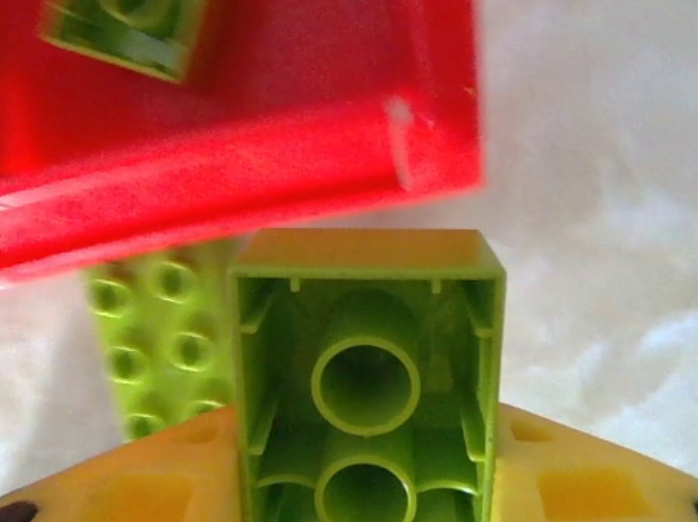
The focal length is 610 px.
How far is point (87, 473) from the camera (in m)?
0.069
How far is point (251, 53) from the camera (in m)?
0.148
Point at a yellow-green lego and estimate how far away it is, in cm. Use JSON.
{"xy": [156, 304], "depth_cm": 13.9}
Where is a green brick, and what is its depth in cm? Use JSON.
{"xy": [358, 499], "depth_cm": 8.1}
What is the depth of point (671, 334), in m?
0.147
